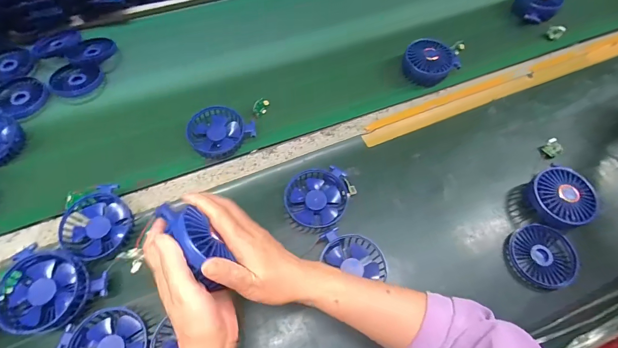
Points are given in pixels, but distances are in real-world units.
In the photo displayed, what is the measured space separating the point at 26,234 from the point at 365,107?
572 mm

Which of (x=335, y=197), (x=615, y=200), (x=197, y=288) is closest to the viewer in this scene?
(x=197, y=288)

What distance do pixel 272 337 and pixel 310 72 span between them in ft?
1.576

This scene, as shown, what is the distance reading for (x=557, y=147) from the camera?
539 millimetres

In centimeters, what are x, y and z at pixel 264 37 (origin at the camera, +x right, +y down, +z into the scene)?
(-9.1, -28.0, 68.4)

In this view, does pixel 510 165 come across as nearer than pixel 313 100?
Yes

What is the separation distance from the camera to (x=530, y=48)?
69.6 cm

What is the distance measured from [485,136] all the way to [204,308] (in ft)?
1.650

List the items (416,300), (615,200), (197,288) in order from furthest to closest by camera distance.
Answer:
(615,200) → (416,300) → (197,288)

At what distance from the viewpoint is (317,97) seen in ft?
2.216

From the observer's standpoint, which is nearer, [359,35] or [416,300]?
[416,300]

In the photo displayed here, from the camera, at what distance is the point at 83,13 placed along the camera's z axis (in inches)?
25.75

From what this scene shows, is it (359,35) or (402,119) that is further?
(359,35)

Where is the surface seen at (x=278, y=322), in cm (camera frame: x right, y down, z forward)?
(-4.1, 19.4, 43.7)

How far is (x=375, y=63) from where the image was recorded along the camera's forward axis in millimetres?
615

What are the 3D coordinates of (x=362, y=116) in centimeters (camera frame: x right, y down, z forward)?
(9.3, -10.0, 58.1)

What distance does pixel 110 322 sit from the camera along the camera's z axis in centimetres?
41.3

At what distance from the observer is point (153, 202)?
49.7cm

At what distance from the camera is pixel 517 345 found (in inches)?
12.37

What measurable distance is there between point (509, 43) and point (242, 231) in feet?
2.259

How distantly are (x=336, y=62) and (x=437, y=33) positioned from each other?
0.694ft

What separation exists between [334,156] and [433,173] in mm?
164

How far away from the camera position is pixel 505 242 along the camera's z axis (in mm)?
484
